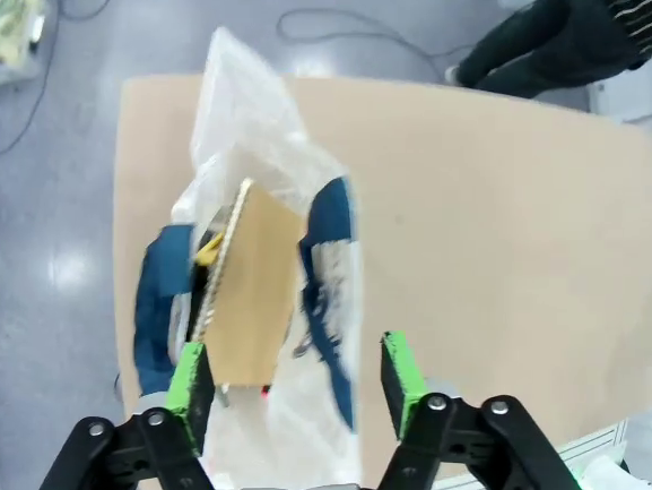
Query: What depth would a depth sensor at the camera report for the point at (576, 433)? Answer in a sentence.
Result: The point at (576, 433) has a depth from the camera of 0.602 m.
Query: Depth-wise, the point at (441, 259) or the point at (23, 218): which comes first? Answer in a sentence.
Result: Between the point at (441, 259) and the point at (23, 218), the one closer to the camera is the point at (441, 259).
Query: Depth difference? the point at (104, 66) vs. the point at (336, 82). Answer in a sentence.
Result: Along the optical axis, the point at (104, 66) is offset behind the point at (336, 82) by 0.755 m.
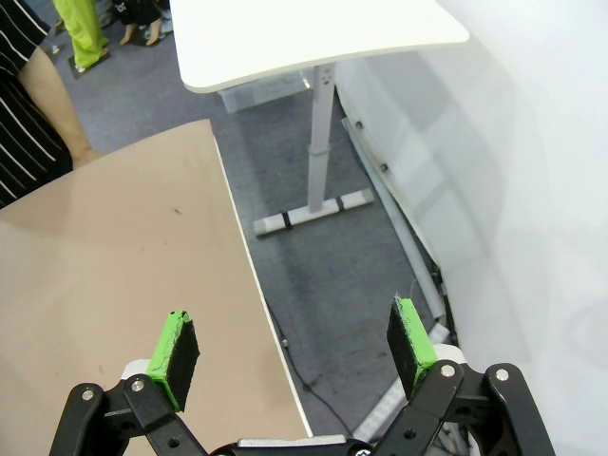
Query: What depth would a depth sensor at the camera report for the point at (96, 178)? Answer in a sentence.
Result: The point at (96, 178) has a depth from the camera of 0.462 m.
Query: Depth-wise, the point at (570, 322) or the point at (275, 247): which comes first? Answer in a sentence.
Result: Between the point at (570, 322) and the point at (275, 247), the one closer to the camera is the point at (570, 322).
Query: Depth difference? the point at (367, 149) vs. the point at (511, 350). Answer in a sentence.
Result: Along the optical axis, the point at (367, 149) is offset behind the point at (511, 350) by 0.679 m.
